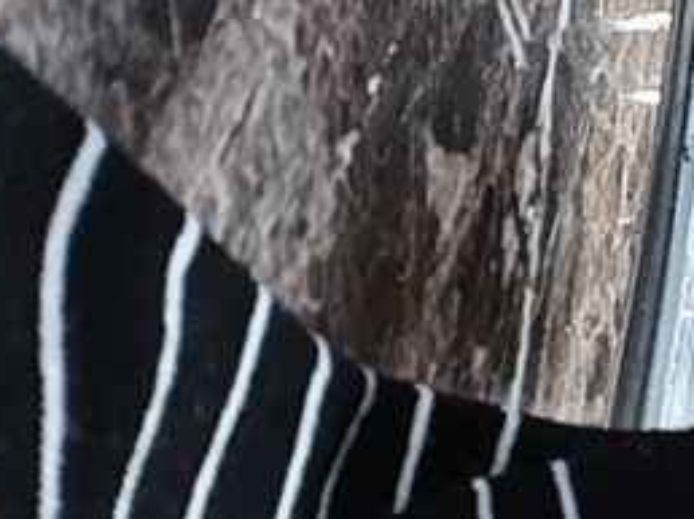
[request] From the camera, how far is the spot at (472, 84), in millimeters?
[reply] 124
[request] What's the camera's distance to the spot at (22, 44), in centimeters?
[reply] 5.5
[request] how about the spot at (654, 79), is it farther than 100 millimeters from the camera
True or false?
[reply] true
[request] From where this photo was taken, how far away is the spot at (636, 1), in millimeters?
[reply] 224
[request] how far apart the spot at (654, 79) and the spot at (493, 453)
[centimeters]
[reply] 18.0
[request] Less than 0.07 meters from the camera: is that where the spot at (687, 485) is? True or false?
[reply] false
